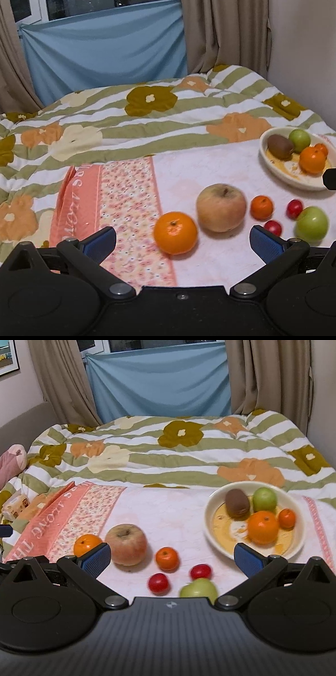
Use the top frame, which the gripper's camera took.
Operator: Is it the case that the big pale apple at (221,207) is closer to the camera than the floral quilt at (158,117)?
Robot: Yes
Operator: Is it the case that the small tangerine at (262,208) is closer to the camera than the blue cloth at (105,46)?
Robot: Yes
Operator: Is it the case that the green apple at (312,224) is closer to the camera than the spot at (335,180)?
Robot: No
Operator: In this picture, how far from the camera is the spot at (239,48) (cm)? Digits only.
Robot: 121.6
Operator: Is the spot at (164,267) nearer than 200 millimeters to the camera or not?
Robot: No
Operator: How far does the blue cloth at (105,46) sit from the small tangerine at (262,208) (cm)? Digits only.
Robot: 144.8
